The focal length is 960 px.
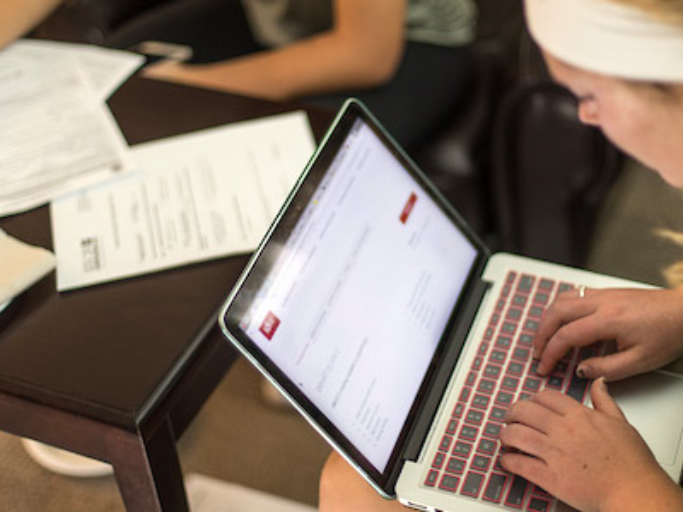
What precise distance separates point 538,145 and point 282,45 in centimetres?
50

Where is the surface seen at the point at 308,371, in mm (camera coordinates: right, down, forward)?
(-29, 100, 833)

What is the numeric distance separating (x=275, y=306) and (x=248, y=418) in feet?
2.14

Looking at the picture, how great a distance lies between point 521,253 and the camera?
1602mm

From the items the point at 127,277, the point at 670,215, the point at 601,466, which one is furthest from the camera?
the point at 670,215

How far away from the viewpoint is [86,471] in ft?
3.21

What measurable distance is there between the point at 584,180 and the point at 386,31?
1.63ft

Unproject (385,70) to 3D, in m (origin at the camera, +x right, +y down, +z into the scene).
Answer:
(0.07, -0.28, 1.48)

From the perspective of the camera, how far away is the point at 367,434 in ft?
2.80

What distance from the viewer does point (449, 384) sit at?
958 mm

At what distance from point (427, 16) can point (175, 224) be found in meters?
0.80

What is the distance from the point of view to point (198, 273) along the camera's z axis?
0.95 m

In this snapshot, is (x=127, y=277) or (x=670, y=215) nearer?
(x=127, y=277)

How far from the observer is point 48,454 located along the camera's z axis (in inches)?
39.6

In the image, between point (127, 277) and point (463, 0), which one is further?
point (463, 0)

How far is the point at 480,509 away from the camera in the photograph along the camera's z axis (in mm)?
849

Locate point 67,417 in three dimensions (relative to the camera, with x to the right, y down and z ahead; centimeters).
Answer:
(-24, 14, 83)

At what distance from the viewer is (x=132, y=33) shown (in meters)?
1.70

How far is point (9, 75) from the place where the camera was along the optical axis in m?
1.23

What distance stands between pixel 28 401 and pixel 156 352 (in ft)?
0.38

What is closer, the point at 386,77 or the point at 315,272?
the point at 315,272

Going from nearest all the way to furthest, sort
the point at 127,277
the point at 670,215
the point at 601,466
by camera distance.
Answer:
the point at 601,466 → the point at 127,277 → the point at 670,215

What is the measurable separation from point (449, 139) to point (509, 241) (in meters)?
0.21
